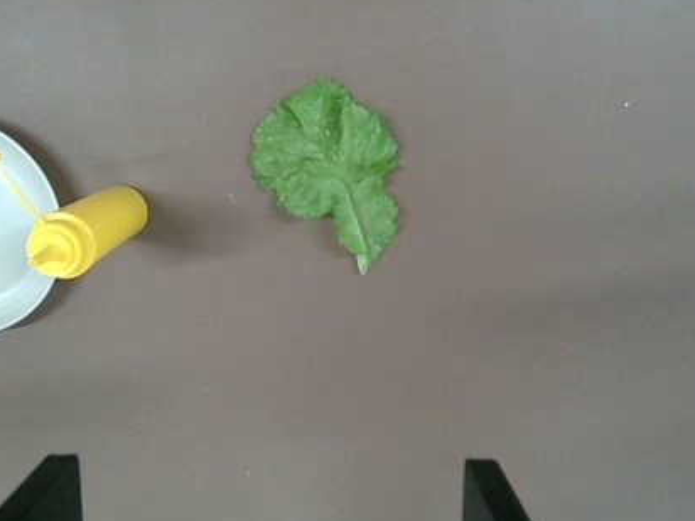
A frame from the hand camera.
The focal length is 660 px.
What's the forward offset of the yellow bottle from the fingertips along the tool axis in cm? Answer: Something like 28.4 centimeters.
From where this photo was taken, how far away is the leaf in cm? Answer: Approximately 55.9 centimeters.
How far is the yellow bottle displaced sideways from the gripper fingers in cm? Answer: 15.6 centimeters to the left, roughly.
